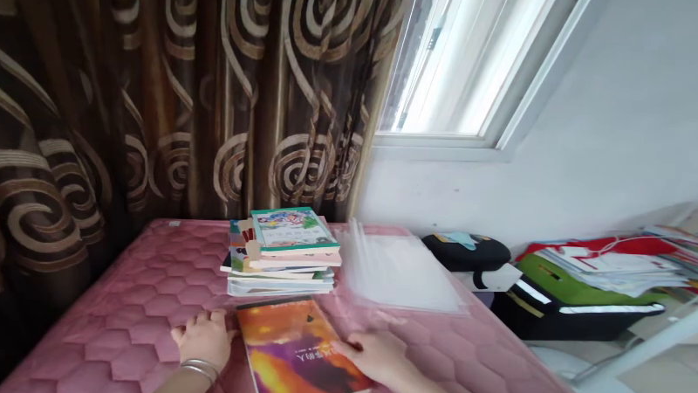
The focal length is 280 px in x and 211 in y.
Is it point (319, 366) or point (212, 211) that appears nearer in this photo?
point (319, 366)

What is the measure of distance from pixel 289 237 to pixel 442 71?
1.158 m

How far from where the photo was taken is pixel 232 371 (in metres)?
0.339

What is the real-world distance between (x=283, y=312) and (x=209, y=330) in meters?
0.143

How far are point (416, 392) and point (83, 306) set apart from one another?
0.562m

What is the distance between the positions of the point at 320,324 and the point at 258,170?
1.905 feet

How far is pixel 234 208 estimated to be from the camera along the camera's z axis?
0.823 metres

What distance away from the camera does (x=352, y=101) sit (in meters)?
0.745

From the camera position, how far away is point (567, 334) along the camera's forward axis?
1.481m

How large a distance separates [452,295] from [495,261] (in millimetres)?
671

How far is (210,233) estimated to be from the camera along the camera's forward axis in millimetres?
723

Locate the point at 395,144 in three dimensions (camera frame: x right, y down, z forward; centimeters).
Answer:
(13.7, -22.6, 103.8)

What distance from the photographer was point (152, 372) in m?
0.301

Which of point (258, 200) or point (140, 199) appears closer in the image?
point (140, 199)

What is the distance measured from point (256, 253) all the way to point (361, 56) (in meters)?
0.595

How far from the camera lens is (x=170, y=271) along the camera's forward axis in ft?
1.733

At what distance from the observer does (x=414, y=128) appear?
1.448 meters

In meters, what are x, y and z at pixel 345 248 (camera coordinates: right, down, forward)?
(-0.011, 0.175, 0.714)

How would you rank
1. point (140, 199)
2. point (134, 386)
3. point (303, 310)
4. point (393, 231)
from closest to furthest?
point (134, 386) → point (303, 310) → point (140, 199) → point (393, 231)

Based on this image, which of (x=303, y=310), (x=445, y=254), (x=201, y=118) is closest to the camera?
(x=303, y=310)

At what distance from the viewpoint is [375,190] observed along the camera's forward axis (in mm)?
1096

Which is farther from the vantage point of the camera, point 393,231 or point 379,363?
point 393,231

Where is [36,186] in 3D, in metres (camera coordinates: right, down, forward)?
(-0.431, -0.025, 0.284)
